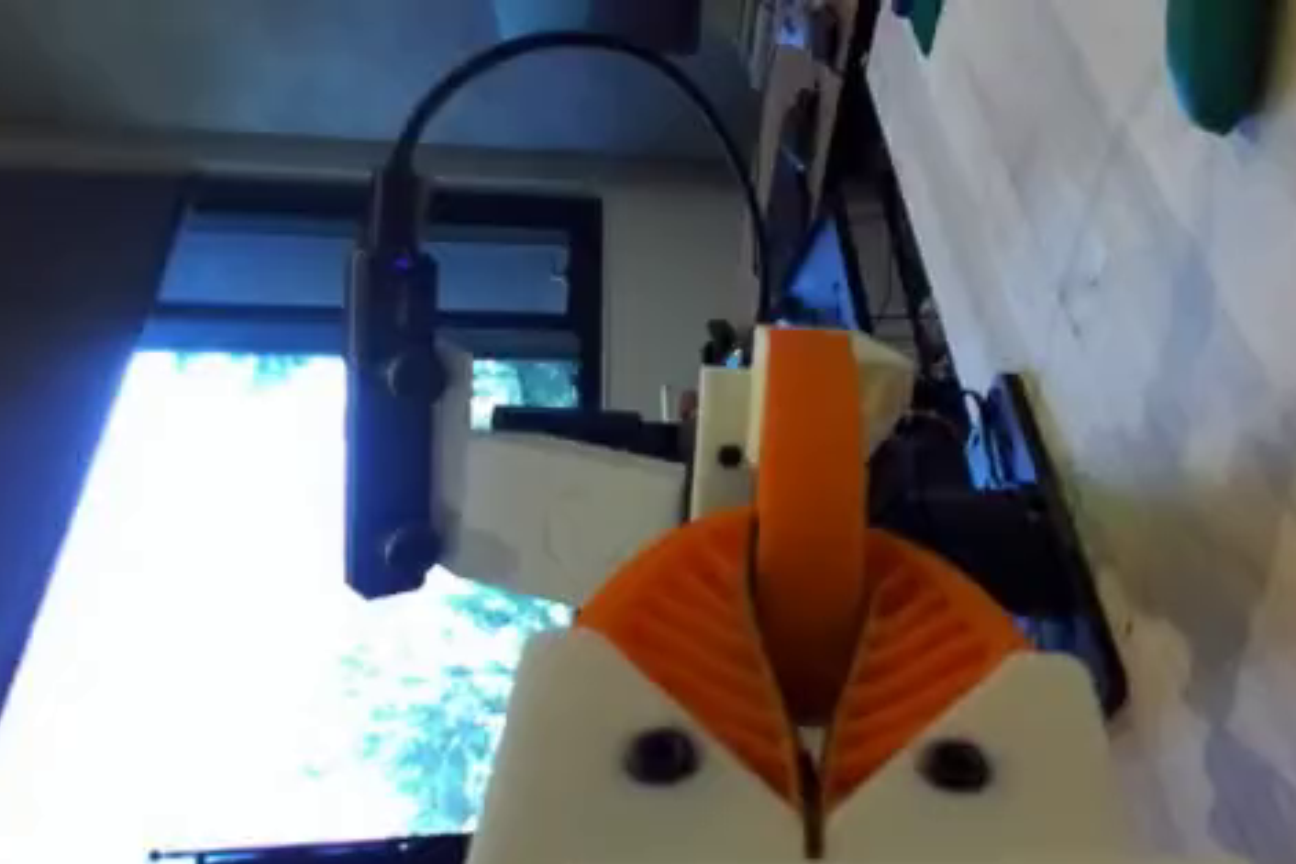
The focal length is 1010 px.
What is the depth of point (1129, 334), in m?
0.44
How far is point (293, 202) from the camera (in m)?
3.16
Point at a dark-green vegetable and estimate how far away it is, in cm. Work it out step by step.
Position in the image: (1223, 56)
Endpoints: (1168, 67), (1269, 67)
Size in the image = 1269 - 1168 = 101 px
True size ≈ 3.3 cm
Distance = focal length × true size / size in the image = 1010 × 3.3 / 101 = 33.0 cm
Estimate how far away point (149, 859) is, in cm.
212.6
